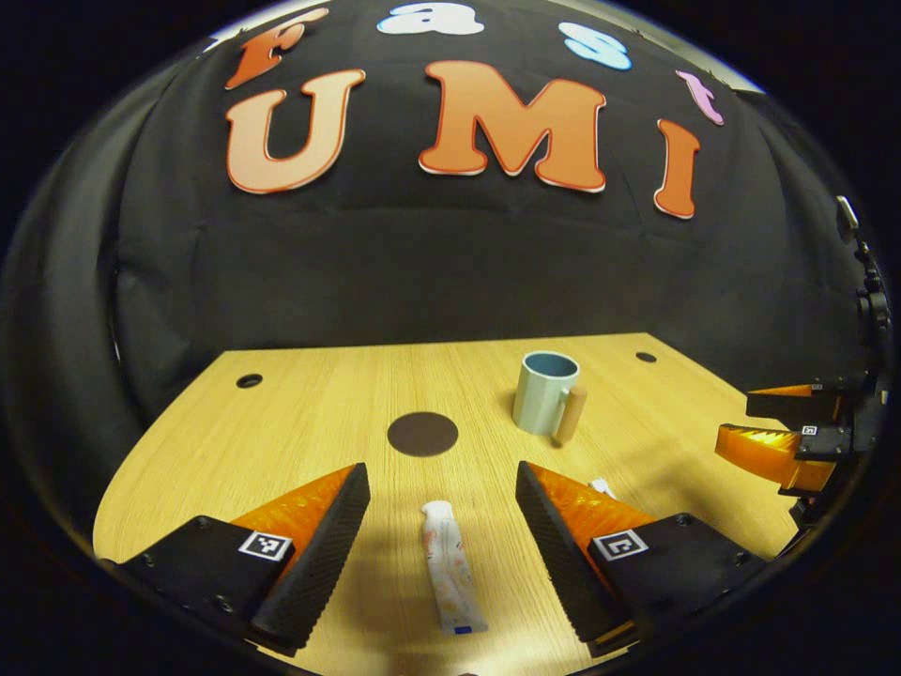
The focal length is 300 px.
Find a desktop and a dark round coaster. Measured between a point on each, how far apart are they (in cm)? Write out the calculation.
Desktop: pixel (293, 422), depth ≈ 36.7 cm
Dark round coaster: pixel (421, 433), depth ≈ 36.5 cm
Difference across the image ≈ 18.1 cm
Depth difference = 36.7 - 36.5 = 0.2 cm
Total distance = √(difference across the image² + depth difference²) = √(18.1² + 0.2²) = 18.1 cm
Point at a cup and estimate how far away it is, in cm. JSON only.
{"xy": [543, 393], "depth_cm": 33.0}
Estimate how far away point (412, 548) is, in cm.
20.8
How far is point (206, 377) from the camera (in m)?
0.452
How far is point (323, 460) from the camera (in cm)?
30.8
